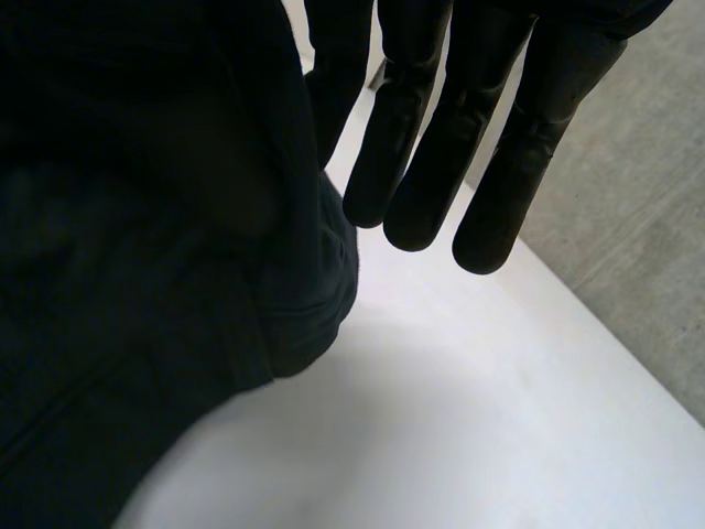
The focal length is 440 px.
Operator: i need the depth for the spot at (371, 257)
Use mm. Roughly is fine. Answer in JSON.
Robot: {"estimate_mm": 324}
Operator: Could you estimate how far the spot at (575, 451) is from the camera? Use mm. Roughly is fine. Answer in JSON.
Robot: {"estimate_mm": 271}
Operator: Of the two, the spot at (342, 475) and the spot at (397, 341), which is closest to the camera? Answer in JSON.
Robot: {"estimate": "spot at (342, 475)"}
